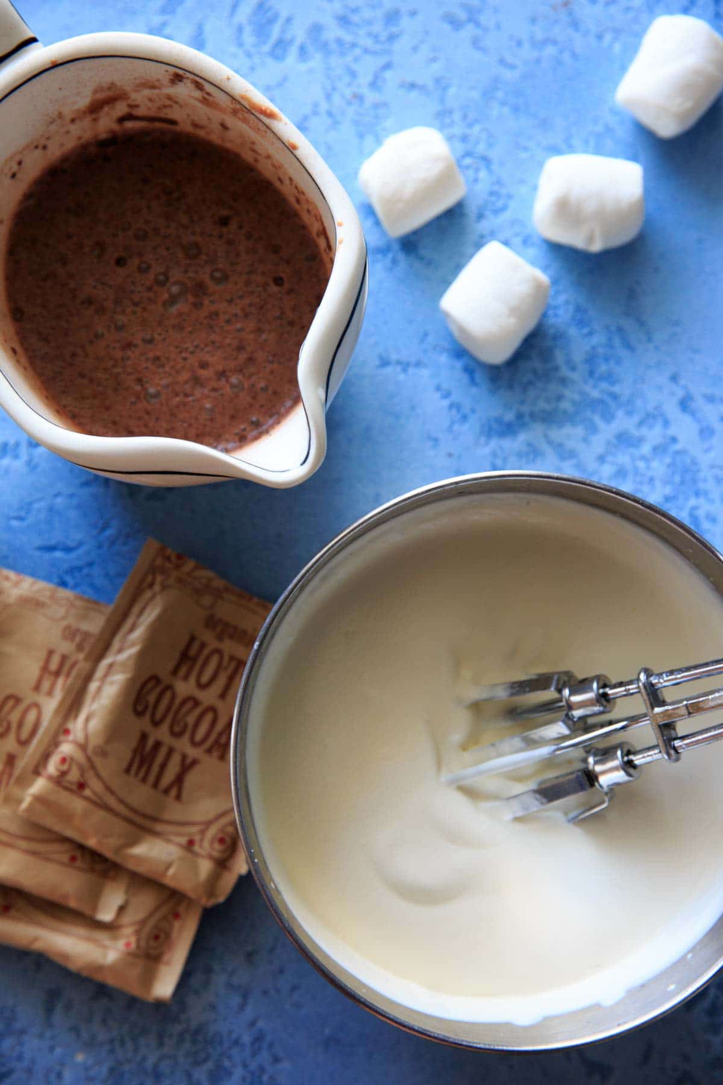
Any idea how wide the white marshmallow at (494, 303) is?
28 mm
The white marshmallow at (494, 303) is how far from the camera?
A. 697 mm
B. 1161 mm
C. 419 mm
C
